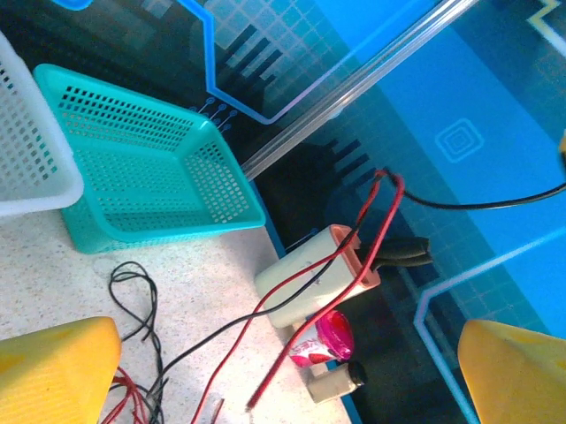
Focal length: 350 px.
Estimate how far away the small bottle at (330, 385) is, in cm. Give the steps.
Actual size ≈ 11.4 cm
Opposite edges: (310, 395), (364, 370)
Size in the image = sqrt((364 - 310)^2 + (395 - 370)^2) = 60 px
Depth = focal length * actual size / size in the image = 350 * 11.4 / 60 = 66.5 cm
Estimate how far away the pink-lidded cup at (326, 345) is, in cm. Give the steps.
Actual size ≈ 12.1 cm
Opposite edges: (302, 367), (349, 325)
Size in the image = sqrt((349 - 302)^2 + (367 - 325)^2) = 63 px
Depth = focal length * actual size / size in the image = 350 * 12.1 / 63 = 67.2 cm
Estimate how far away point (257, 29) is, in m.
0.621
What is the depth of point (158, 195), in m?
0.618
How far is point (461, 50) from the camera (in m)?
0.726
